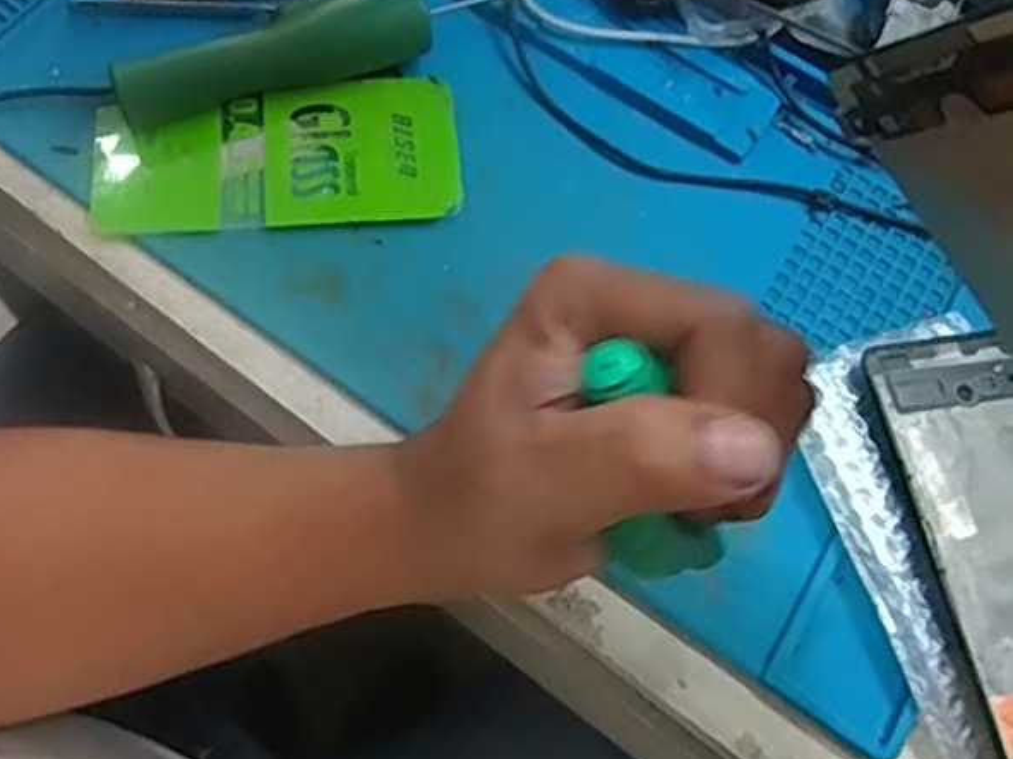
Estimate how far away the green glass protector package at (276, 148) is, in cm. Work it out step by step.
Opposite edges: (91, 165), (460, 148)
Real size ≈ 15.8 cm
Size in the image = √((460 - 91)² + (165 - 148)²) = 369 px
Focal length ≈ 1010 px
Depth = focal length × real size / size in the image = 1010 × 15.8 / 369 = 43.2 cm
